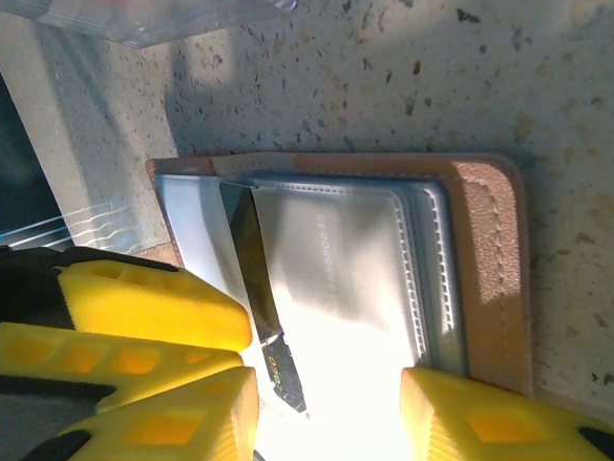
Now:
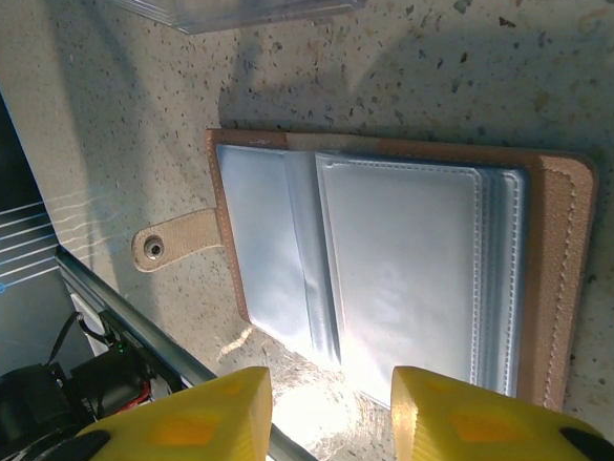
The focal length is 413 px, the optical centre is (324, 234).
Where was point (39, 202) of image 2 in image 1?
[59, 216]
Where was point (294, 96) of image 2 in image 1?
[241, 117]
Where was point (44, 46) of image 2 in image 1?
[37, 65]
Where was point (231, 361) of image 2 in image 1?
hidden
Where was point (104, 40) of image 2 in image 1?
[77, 57]
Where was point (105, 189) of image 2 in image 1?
[103, 208]
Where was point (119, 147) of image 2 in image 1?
[106, 167]
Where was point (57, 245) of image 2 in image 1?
hidden
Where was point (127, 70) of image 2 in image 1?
[99, 89]
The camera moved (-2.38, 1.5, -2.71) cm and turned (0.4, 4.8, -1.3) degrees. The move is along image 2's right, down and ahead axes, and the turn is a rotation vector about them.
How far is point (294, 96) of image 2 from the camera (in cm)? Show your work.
Same point in image 1: (241, 117)
Lens distortion: small
Without the rotation = (241, 117) rotated by (-0.4, -4.8, 1.3) degrees = (207, 115)
Parallax in x = 207 - 294 = -87 px
Pixels from centre = 207 - 324 = -117 px
Depth = (focal length * move right - pixels from centre * move ahead) / parallax = (413 * (-2.38) - (-117) * (-2.71)) / (-87) = (-982.94 - 317.07) / (-87) = -1300.01 / (-87) = 14.9 cm
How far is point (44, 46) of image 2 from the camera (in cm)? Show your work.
Same point in image 1: (37, 65)
Lens distortion: small
Without the rotation = (37, 65) rotated by (-0.4, -4.8, 1.3) degrees = (-12, 50)
Parallax in x = -12 - 44 = -56 px
Pixels from centre = -12 - 324 = -336 px
Depth = (focal length * move right - pixels from centre * move ahead) / parallax = (413 * (-2.38) - (-336) * (-2.71)) / (-56) = (-982.94 - 910.56) / (-56) = -1893.5 / (-56) = 33.8 cm
